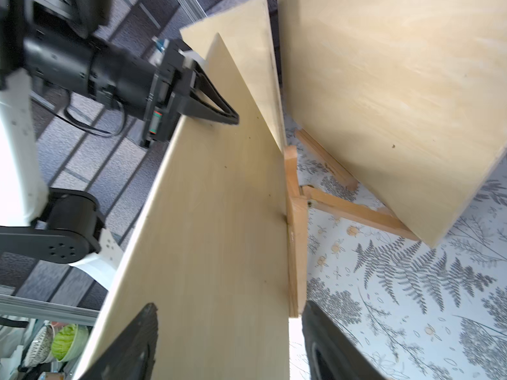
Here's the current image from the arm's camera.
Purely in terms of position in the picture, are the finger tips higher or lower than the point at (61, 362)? The finger tips are higher in the picture.
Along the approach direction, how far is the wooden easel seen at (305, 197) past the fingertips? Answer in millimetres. Approximately 127 millimetres.
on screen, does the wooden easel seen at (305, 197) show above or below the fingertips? In the frame, the wooden easel seen at (305, 197) is above the fingertips.
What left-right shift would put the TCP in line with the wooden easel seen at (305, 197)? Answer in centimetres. For the wooden easel seen at (305, 197): 7.6 centimetres right.
